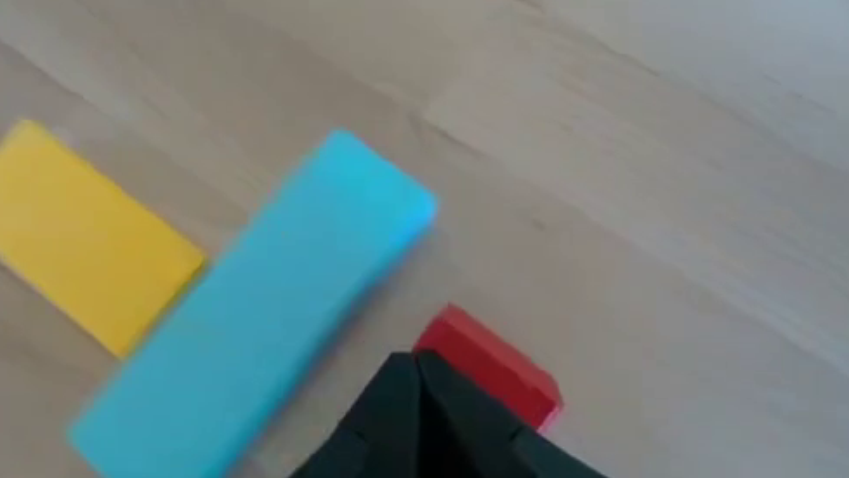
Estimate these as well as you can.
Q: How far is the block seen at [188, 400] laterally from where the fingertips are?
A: Left by 4.5cm.
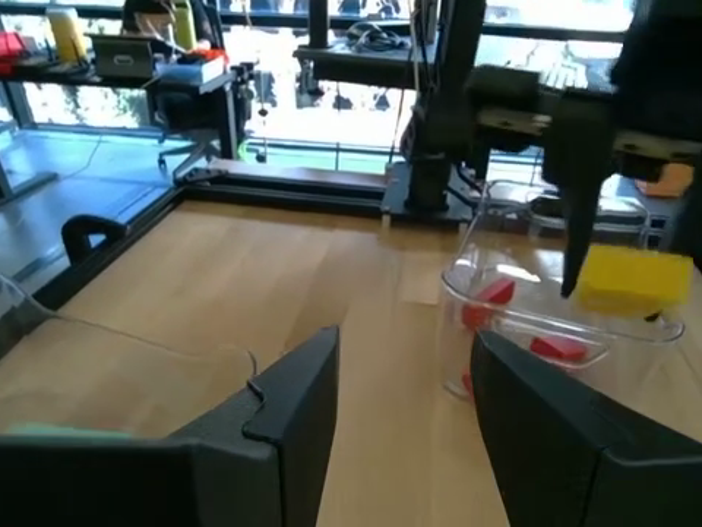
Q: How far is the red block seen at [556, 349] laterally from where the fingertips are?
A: Right by 17.0cm.
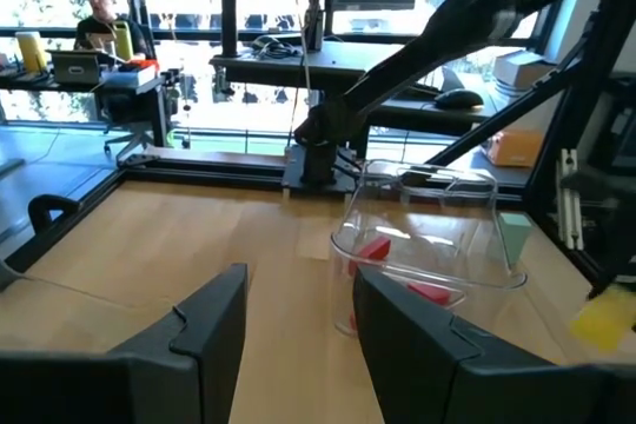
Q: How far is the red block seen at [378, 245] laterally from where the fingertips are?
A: Right by 14.9cm.
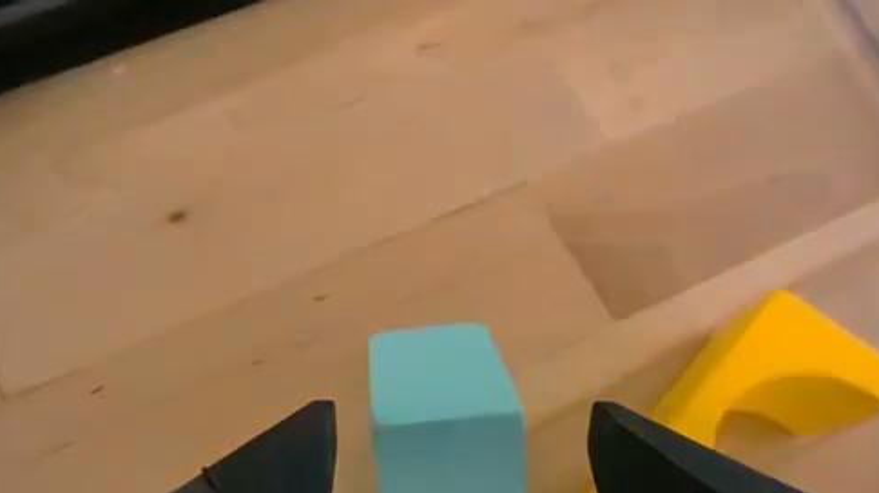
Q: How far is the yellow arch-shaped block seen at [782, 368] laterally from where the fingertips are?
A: Right by 7.3cm.
